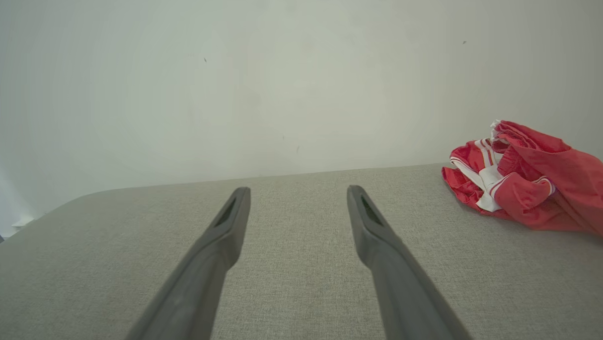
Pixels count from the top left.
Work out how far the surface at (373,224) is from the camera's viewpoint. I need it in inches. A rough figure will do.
Looks like 3 in.
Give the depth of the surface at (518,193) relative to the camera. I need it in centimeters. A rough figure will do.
Looks like 25 cm.
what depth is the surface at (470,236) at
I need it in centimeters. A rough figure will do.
About 27 cm from the camera.
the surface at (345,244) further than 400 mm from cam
No.
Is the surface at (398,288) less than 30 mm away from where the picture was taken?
No.
